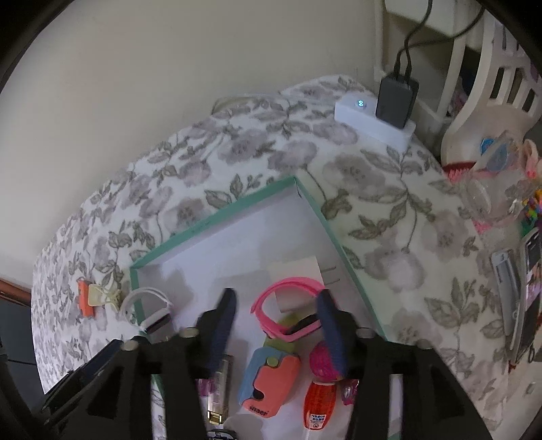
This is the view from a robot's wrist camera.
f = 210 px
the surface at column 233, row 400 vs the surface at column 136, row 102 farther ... The surface at column 136, row 102
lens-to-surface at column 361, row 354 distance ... 61 mm
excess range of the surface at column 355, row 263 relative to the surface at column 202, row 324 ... 108 mm
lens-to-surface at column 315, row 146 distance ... 254 mm
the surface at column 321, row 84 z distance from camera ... 306 mm
